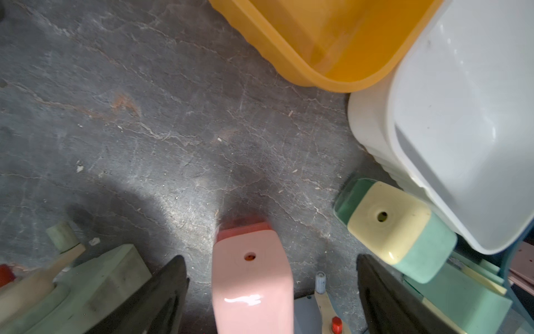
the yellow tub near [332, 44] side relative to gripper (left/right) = right
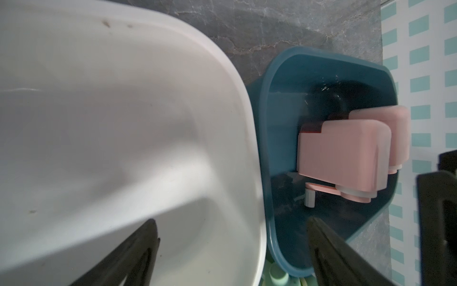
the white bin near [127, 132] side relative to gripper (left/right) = left
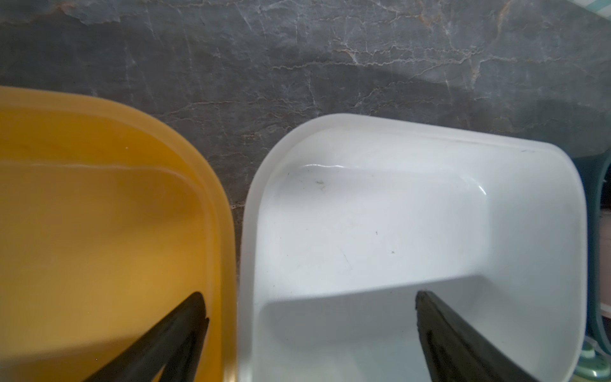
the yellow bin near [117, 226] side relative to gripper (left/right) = left
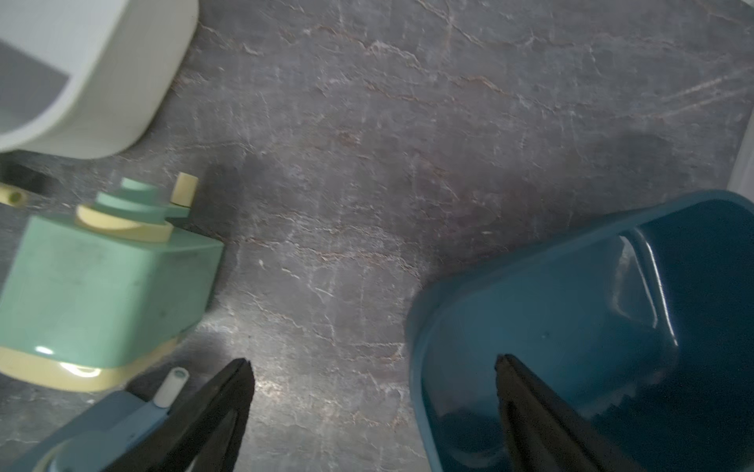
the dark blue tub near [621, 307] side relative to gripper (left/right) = right
